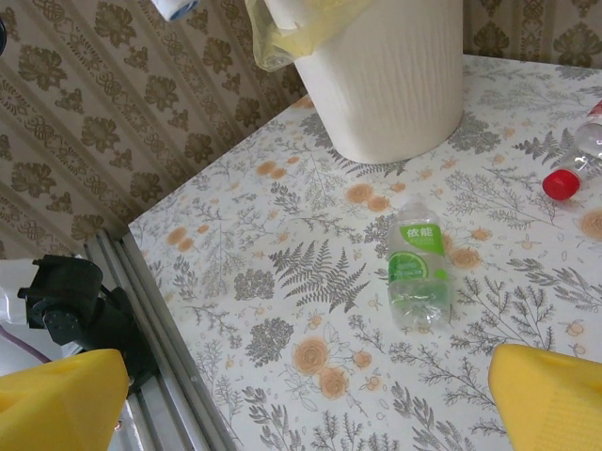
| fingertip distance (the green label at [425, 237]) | 32 centimeters. |
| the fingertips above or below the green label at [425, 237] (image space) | Below. |
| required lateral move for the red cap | Right. |
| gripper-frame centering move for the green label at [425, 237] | Right by 13 centimeters, then down by 10 centimeters. |
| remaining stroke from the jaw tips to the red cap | 30 centimeters. |
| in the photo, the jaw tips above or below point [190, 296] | Below. |
